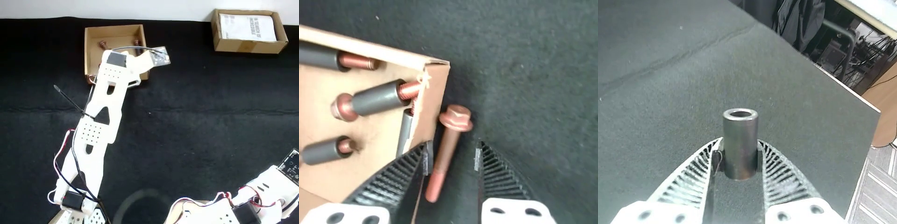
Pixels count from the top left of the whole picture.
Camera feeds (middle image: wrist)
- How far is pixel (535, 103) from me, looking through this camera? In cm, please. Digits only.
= 12.7
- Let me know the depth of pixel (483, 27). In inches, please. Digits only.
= 4.9
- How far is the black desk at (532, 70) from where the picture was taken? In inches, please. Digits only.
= 4.8
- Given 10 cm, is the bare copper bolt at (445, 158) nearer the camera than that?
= No
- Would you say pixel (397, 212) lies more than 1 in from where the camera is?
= Yes
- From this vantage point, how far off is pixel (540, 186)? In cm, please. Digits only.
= 13.8
